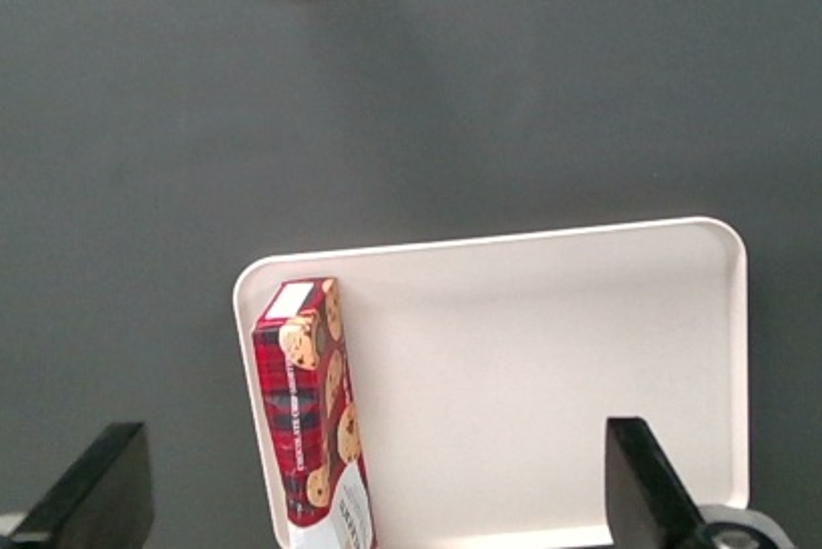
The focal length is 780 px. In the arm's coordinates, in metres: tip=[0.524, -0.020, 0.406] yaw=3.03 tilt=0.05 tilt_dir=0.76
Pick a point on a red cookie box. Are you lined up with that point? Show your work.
Red cookie box: pixel (300, 354)
Going straight down, the gripper lands at: (426, 132)
Error right in the picture ≈ -0.083 m
Error up in the picture ≈ -0.134 m
Picture right, in the arm's axes = (cos(yaw), sin(yaw)) = (cos(3.03), sin(3.03)) = (-0.994, 0.111)
Picture up, in the arm's axes = (-sin(yaw), cos(yaw)) = (-0.111, -0.994)
Move = error right * picture right + error up * picture up = -0.083 * (-0.994, 0.111) + (-0.134) * (-0.111, -0.994) = (0.097, 0.124) m
Target = tip + move = (0.524, -0.020) + (0.097, 0.124) = (0.621, 0.104) m
Length of the move = sqrt(0.097^2 + 0.124^2) = 0.157 m
Lined up (within 0.02 m)? 0.157 >= 0.02, so no
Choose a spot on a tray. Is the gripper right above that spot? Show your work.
Tray: pixel (497, 348)
Going straight down, the gripper lands at: (426, 132)
Error right in the picture ≈ 0.052 m
Error up in the picture ≈ -0.167 m
Picture right, in the arm's axes = (cos(yaw), sin(yaw)) = (cos(3.03), sin(3.03)) = (-0.994, 0.111)
Picture up, in the arm's axes = (-sin(yaw), cos(yaw)) = (-0.111, -0.994)
Move = error right * picture right + error up * picture up = 0.052 * (-0.994, 0.111) + (-0.167) * (-0.111, -0.994) = (-0.033, 0.172) m
Target = tip + move = (0.524, -0.020) + (-0.033, 0.172) = (0.491, 0.152) m
Length of the move = sqrt((-0.033)^2 + 0.172^2) = 0.175 m
Lined up (within 0.02 m)? 0.175 >= 0.02, so no
